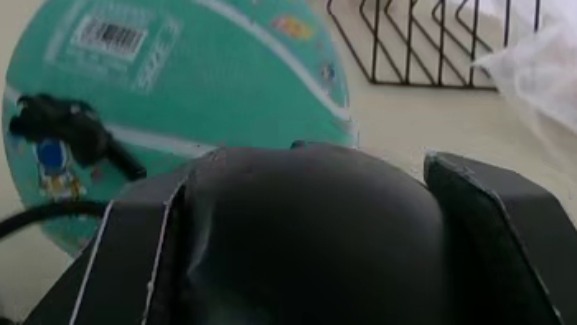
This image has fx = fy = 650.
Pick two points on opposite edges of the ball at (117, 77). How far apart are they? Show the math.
Real size: about 14.7 cm
Edge pixels: (3, 103), (326, 30)
Size in the image = sqrt((326 - 3)^2 + (103 - 30)^2) = 331 px
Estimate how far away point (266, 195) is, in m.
0.071
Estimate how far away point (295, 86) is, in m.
0.268
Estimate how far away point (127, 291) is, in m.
0.063
